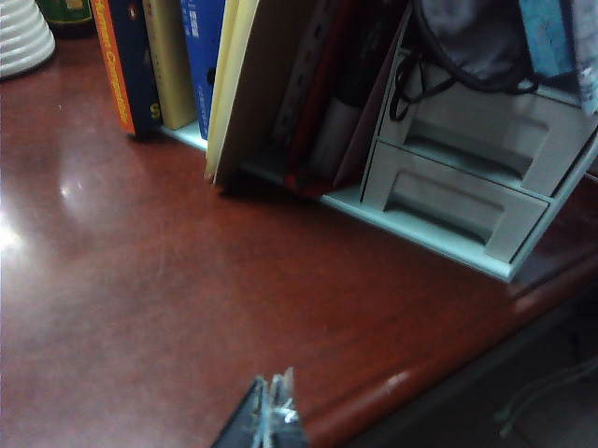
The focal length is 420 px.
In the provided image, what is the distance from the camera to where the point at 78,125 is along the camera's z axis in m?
0.40

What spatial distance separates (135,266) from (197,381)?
3.72 inches

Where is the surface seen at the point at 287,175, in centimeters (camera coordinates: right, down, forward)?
(-1.4, -3.8, 34.8)

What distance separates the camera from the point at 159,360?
0.24 meters

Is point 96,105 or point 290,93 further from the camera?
point 96,105

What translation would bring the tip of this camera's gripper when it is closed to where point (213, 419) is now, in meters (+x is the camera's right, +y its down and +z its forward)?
(-0.038, 0.064, 0.124)

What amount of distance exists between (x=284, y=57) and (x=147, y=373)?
21.9cm

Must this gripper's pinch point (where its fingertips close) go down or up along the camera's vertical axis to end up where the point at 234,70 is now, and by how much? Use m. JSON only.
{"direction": "up", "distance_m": 0.131}

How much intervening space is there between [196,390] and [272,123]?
21.7 centimetres

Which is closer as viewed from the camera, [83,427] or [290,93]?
[83,427]

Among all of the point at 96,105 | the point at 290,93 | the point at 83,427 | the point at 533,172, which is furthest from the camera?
the point at 96,105

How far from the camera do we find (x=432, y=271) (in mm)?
309

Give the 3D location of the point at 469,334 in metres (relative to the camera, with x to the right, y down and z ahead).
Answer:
(0.106, 0.072, 0.274)

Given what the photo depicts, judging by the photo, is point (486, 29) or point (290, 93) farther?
point (290, 93)

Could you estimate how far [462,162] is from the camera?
0.943ft

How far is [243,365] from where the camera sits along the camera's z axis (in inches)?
9.54

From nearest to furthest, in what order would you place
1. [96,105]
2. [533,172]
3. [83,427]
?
[83,427], [533,172], [96,105]

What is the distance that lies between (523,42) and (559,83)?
0.03m

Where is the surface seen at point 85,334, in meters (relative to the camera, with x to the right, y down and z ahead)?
(-0.126, 0.064, 0.246)

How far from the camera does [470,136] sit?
27.4 centimetres

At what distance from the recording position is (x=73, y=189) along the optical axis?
0.33 metres

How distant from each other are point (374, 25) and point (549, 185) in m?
0.15

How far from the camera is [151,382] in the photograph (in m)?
0.23

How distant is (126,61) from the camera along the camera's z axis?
13.29 inches

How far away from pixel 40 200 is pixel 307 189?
20.3cm

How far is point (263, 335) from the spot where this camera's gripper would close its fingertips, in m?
0.17

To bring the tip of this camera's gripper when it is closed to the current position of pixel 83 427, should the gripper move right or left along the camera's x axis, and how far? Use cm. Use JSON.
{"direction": "left", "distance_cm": 10.0}
